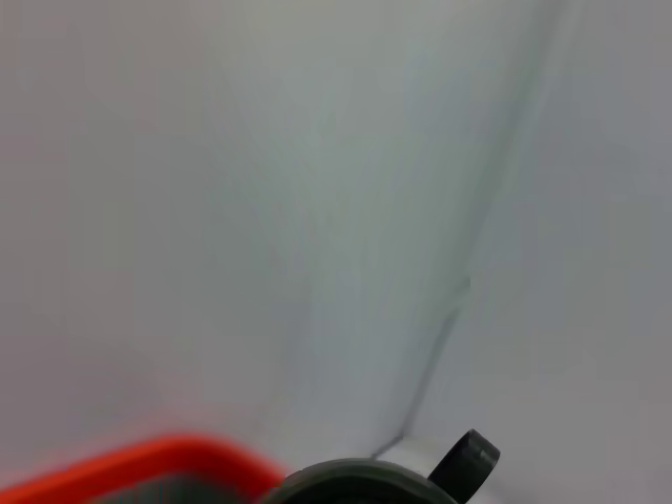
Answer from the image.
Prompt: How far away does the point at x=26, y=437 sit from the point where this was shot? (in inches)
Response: ~11.7in

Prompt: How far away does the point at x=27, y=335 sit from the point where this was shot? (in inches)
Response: ~10.7in

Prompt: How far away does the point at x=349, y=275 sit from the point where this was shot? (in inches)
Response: ~20.0in

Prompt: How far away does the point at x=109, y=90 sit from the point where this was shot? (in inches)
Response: ~10.0in

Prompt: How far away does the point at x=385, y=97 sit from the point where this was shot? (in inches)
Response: ~17.2in

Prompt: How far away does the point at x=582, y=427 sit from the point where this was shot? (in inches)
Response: ~29.9in

